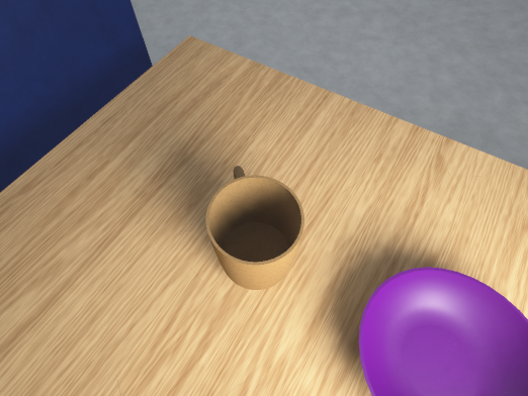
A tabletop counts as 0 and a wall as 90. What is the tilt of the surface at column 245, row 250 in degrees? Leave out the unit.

0

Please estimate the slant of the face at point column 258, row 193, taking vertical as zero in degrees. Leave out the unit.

1

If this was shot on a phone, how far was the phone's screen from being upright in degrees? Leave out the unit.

61

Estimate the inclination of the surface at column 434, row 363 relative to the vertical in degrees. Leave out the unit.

90

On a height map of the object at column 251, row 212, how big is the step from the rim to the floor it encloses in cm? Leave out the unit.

10

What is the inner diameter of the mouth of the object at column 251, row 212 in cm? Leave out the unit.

9

